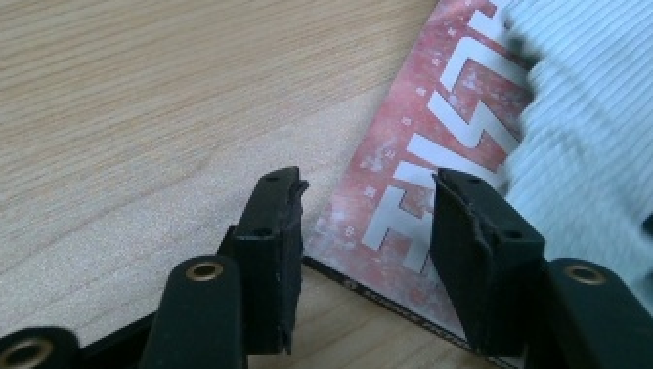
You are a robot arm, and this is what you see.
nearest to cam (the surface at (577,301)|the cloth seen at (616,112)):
surface at (577,301)
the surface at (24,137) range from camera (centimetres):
11.1
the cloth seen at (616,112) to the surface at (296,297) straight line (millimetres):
121
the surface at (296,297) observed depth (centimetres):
9.2
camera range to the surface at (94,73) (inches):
4.8
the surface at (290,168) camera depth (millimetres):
96
